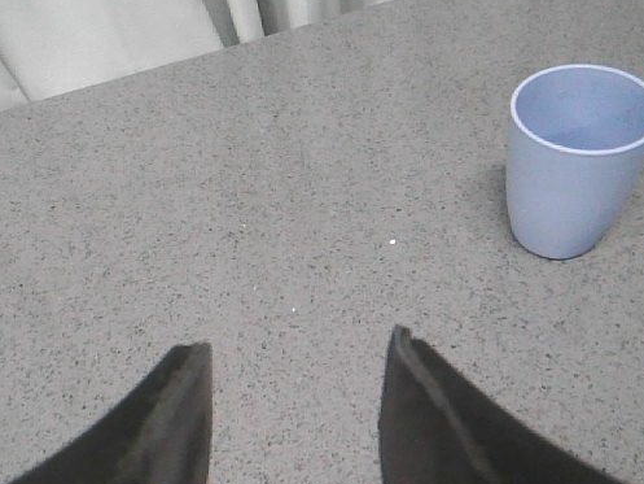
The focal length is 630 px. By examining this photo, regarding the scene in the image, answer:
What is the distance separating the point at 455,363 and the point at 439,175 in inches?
6.28

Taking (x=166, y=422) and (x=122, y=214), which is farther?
(x=122, y=214)

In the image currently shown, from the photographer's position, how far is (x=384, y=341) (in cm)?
39.7

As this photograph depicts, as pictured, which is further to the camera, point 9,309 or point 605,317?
point 9,309

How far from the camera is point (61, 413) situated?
0.387 meters

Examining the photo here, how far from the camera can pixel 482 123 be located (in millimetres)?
518

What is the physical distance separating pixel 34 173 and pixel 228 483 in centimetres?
33.2

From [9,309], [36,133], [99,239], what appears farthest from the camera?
[36,133]

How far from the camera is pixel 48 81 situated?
60.6 centimetres

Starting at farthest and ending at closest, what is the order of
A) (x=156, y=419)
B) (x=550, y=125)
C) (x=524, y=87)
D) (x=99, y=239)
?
(x=99, y=239)
(x=550, y=125)
(x=524, y=87)
(x=156, y=419)

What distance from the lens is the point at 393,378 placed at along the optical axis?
0.113 metres

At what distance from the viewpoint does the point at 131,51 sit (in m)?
0.603

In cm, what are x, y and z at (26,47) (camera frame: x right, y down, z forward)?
(-27.4, -18.0, 58.0)

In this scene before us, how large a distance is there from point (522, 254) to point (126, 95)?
1.279 feet

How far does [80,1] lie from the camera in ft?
1.838

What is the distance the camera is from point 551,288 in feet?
1.344

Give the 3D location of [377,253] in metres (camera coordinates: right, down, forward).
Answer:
(0.039, 0.008, 0.443)

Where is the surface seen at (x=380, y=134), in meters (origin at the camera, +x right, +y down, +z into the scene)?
(0.048, -0.088, 0.524)

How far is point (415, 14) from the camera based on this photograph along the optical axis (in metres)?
0.634

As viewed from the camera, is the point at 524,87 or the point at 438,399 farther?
the point at 524,87

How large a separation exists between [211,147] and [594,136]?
29.3 cm

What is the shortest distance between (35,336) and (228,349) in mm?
137

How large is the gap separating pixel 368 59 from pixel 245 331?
30.7 centimetres
